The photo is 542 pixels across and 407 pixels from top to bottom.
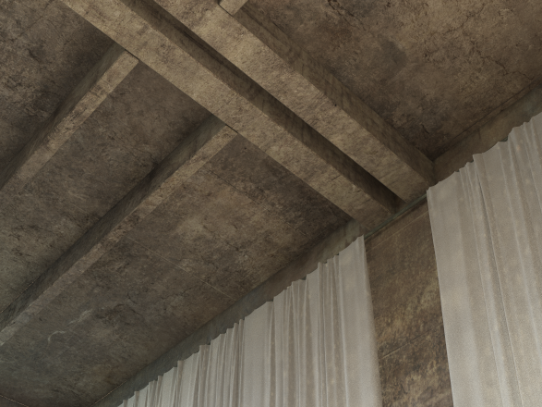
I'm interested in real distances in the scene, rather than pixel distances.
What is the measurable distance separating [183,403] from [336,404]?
3.63 meters

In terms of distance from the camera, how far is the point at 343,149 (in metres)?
10.2

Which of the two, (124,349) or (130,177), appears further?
(124,349)

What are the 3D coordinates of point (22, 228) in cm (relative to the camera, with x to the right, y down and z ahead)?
(-358, 37, 1205)

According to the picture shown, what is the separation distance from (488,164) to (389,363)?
8.67ft

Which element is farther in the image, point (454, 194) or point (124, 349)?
point (124, 349)

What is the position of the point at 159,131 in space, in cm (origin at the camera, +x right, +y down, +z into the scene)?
(-142, -89, 1079)

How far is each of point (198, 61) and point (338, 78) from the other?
5.79ft

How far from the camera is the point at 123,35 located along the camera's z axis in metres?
9.24

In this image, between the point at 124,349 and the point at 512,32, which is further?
the point at 124,349

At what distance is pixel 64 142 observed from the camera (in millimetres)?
10272

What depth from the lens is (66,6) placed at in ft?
31.7

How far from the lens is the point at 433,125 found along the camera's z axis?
34.6 feet

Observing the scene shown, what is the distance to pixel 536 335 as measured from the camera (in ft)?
25.3

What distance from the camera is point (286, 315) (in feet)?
37.2

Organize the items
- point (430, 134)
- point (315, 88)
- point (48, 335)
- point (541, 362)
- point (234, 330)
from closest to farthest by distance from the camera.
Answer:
point (541, 362), point (315, 88), point (430, 134), point (234, 330), point (48, 335)

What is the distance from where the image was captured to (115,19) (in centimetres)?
912

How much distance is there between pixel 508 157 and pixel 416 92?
1441 mm

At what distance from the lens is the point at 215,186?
11387 mm

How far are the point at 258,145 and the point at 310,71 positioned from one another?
3.62 feet

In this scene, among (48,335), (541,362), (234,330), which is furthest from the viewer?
(48,335)

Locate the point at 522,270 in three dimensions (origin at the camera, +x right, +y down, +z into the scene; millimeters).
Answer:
(2637, 686, 8405)

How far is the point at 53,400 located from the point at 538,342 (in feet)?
34.0
